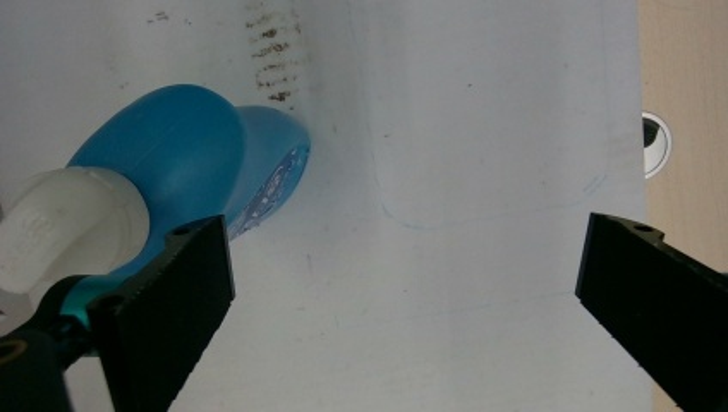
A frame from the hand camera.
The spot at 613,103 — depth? about 274 millimeters
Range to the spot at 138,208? about 110 millimeters
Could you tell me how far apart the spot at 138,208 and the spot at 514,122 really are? about 253 millimeters
